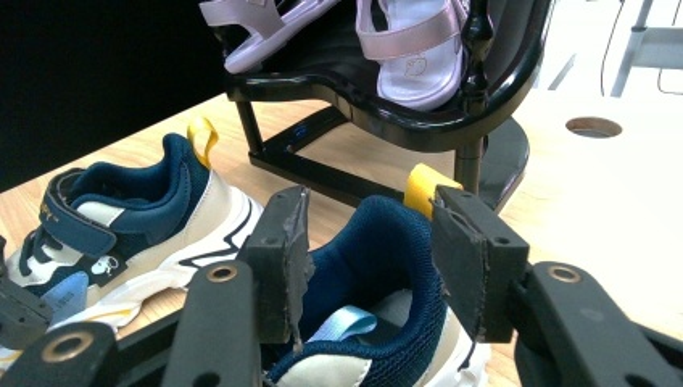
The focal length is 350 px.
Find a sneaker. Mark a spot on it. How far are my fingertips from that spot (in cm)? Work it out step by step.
Where the fingertips would meet: at (368, 213), depth ≈ 11.2 cm
Sneaker: at (140, 223), depth ≈ 22.1 cm
Forward = object depth - fingertip depth = 22.1 - 11.2 = 10.9 cm
Right of the fingertips ≈ -13.5 cm
Down from the fingertips ≈ 1.3 cm
Total distance = √(forward² + right² + down²) = √(10.9² + (-13.5)² + 1.3²) = 17.4 cm
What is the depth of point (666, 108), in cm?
37.2
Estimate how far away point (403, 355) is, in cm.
12.4
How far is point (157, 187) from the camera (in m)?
0.268
